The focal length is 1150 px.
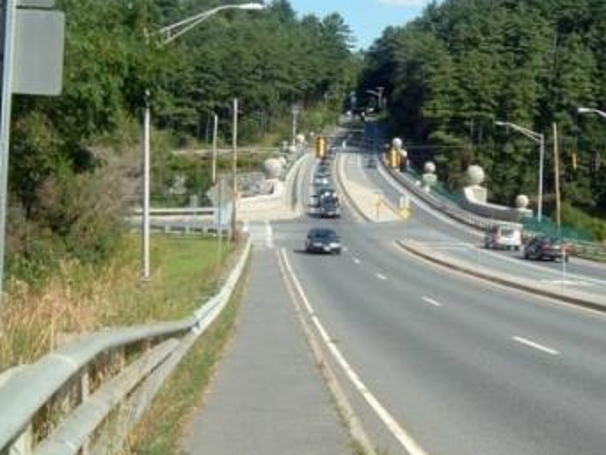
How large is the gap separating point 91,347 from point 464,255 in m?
58.3

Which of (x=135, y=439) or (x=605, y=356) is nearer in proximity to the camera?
(x=135, y=439)

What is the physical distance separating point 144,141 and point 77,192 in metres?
3.60

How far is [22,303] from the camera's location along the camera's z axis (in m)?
9.53

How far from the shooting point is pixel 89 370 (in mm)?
7489

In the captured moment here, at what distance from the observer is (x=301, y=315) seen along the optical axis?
2788 centimetres

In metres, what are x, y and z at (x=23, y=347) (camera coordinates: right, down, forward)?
(-1.79, 0.77, 7.56)

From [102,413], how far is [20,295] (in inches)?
180

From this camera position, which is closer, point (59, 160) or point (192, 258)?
point (59, 160)

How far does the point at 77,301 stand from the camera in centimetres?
1016

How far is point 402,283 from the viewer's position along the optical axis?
140ft

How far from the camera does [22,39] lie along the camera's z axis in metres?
6.83

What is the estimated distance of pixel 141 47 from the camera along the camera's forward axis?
18850mm

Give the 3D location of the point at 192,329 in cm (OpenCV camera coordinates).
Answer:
(-151, 140, 1602)

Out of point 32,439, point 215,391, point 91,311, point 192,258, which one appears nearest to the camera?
point 32,439

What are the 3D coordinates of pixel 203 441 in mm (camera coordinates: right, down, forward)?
(-833, 1802, 9819)

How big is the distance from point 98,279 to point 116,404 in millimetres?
6928

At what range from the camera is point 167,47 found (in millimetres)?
20550

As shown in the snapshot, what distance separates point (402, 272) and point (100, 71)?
32882 mm

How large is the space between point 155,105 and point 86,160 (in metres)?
1.60

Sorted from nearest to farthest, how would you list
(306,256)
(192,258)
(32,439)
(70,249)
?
(32,439)
(70,249)
(192,258)
(306,256)

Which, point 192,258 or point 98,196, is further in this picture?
point 192,258

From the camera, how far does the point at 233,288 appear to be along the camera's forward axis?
31.6 m
